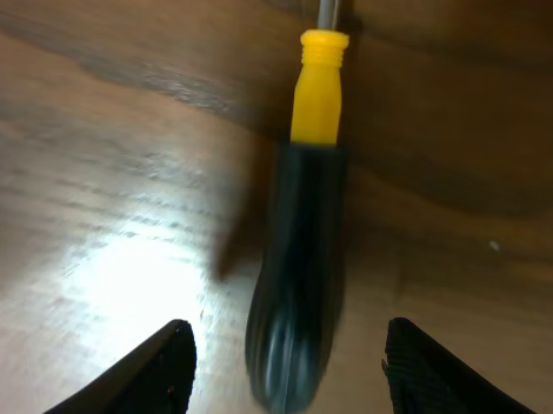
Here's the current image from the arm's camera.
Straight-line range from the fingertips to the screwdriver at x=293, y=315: 10 millimeters.
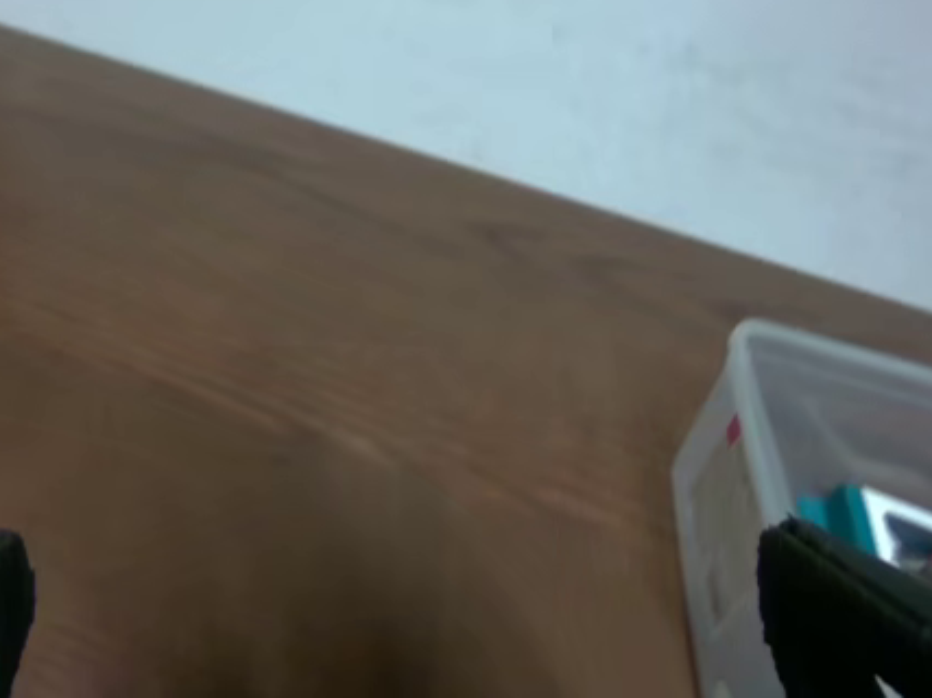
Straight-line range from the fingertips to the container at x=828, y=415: 358 millimeters.
